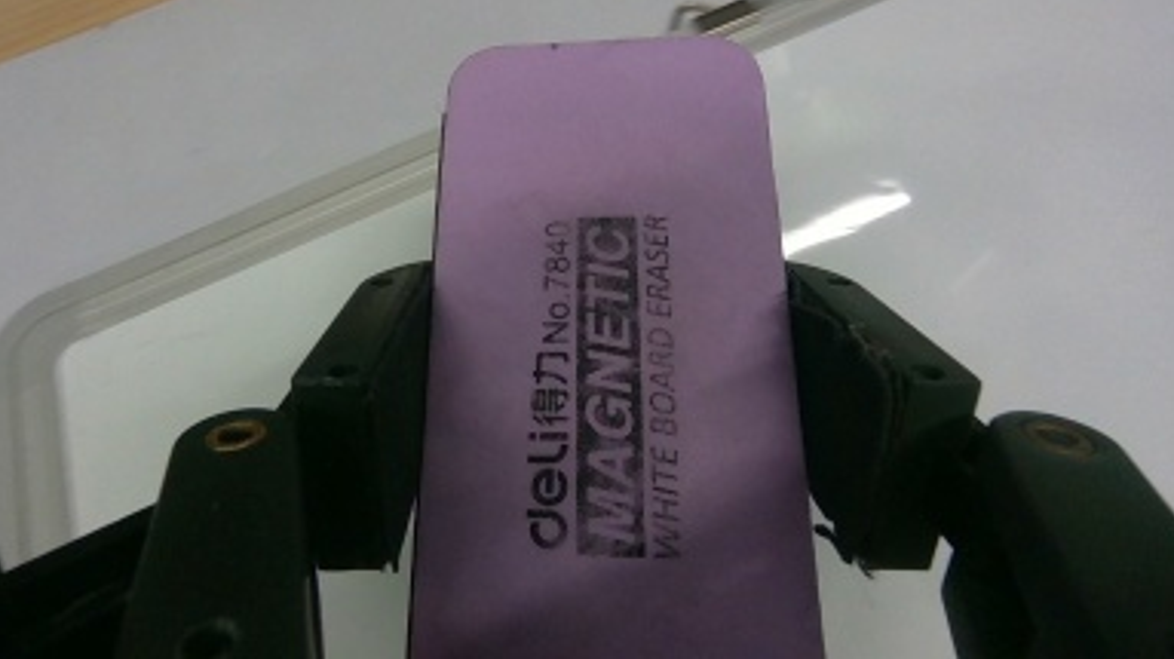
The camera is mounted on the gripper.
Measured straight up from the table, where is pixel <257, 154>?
0.000 meters.
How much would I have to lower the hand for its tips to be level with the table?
0.048 meters.
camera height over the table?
0.154 meters.
